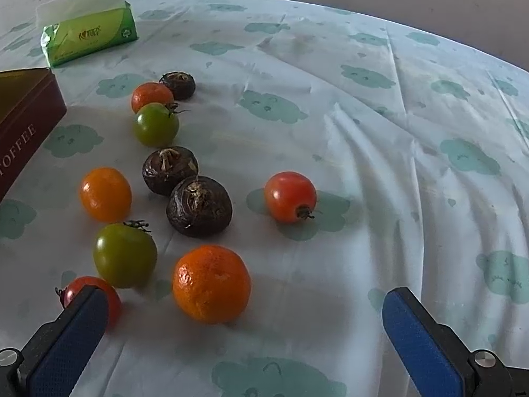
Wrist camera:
Would the green tissue pack appear on the left or right if this photo were shown unmirrored?
=> Left.
Would denying that the green tissue pack is to the right of the small red tomato at x=288, y=194 be a mistake?
=> No.
Which side of the green tomato at x=156, y=122, right or left from the camera's view, is nearer to the small red tomato at x=288, y=194 for a hand to reach in?
=> Right.
Suppose a radar at the camera lens pinged once. Would the echo off the small red tomato at x=288, y=194 arrive after the echo off the green tissue pack?
=> No.
In a depth map coloured red for near and blue for far, would the green tomato at x=156, y=122 be redder than the green tissue pack?
=> Yes.
Lit by the same flash from equal distance, which of the green tissue pack or the small red tomato at x=288, y=194 would block less of the light?
=> The small red tomato.
